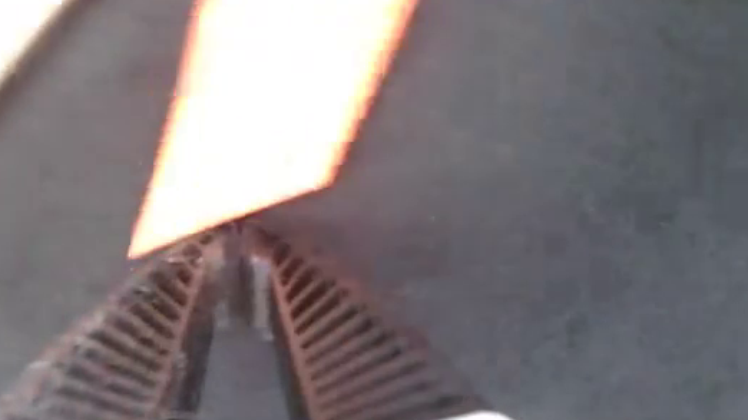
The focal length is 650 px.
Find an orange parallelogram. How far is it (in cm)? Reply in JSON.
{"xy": [295, 35], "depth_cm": 10.9}
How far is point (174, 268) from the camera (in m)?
0.110
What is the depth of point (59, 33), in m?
0.107
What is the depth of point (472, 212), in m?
0.122
